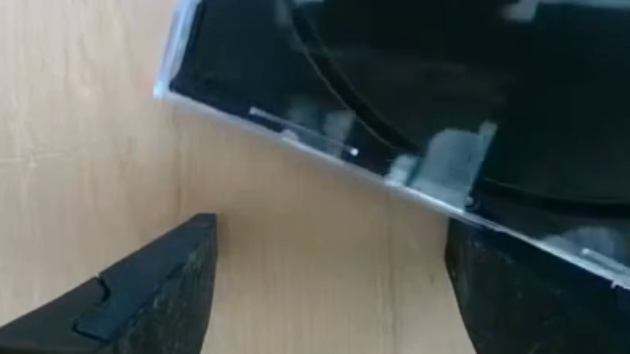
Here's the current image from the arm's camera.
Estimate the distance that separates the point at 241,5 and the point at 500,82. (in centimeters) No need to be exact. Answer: 5
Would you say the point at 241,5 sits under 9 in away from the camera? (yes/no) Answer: yes
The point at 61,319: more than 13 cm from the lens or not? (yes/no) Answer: no
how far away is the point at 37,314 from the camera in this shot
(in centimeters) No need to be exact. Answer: 6
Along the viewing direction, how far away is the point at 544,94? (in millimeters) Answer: 98
